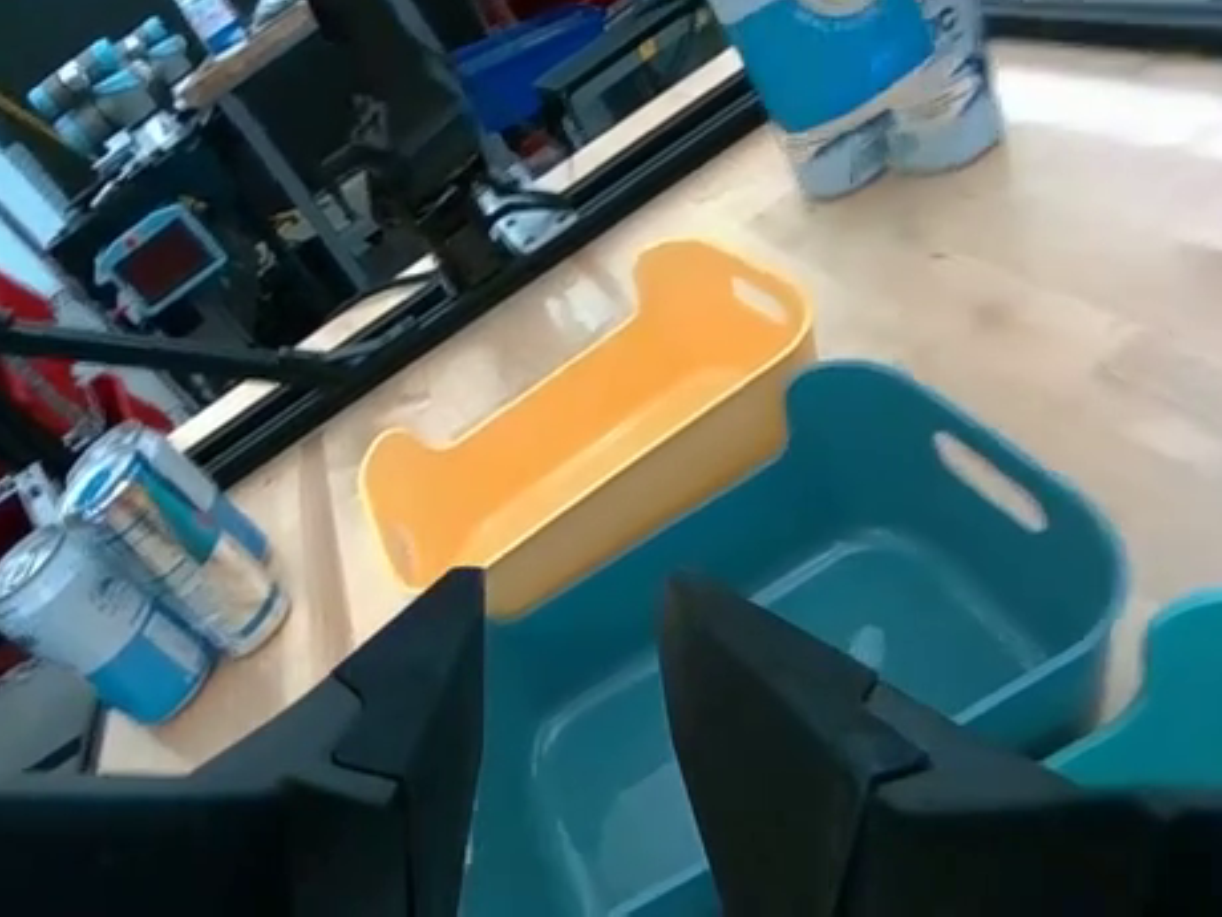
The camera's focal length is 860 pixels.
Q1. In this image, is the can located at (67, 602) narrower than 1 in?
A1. No

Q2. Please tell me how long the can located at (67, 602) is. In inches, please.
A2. 5.1 in

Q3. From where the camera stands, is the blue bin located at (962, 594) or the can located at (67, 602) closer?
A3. The blue bin

